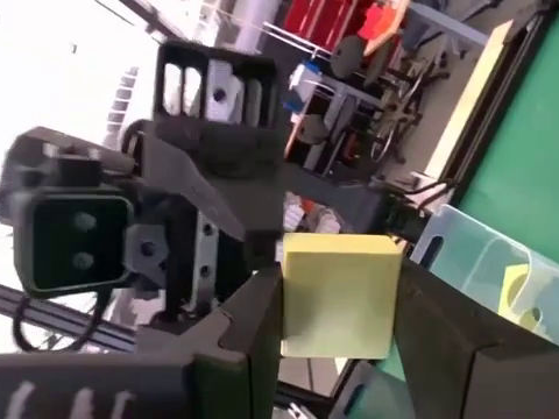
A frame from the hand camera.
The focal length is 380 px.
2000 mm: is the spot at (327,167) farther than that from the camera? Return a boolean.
true

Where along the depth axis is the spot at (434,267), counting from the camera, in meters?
0.47 m

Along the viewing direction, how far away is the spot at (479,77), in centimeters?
64 cm

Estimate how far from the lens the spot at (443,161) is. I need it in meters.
0.65 m

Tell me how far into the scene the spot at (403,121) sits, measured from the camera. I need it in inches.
135 in

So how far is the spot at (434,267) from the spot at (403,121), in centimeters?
321 cm

